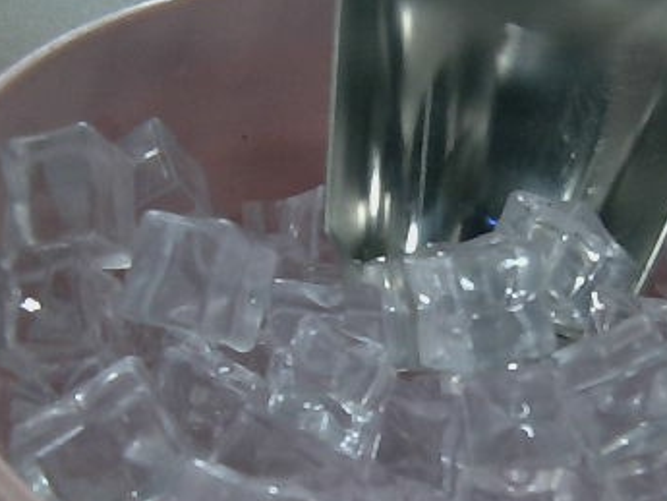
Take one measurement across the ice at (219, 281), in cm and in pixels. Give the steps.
Real span ~ 3.1 cm
Edge pixels: (133, 258), (268, 294)
Span in the image = sqrt((268 - 133)**2 + (294 - 258)**2) = 140 px
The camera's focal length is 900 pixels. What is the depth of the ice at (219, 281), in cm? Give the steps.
Distance = focal length * real span / span in the image = 900 * 3.1 / 140 = 19.9 cm
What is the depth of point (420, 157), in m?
0.227
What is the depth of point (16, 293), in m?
0.176
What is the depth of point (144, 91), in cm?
20.9
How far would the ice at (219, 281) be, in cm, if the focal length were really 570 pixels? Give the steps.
Distance = focal length * real span / span in the image = 570 * 3.1 / 140 = 12.6 cm
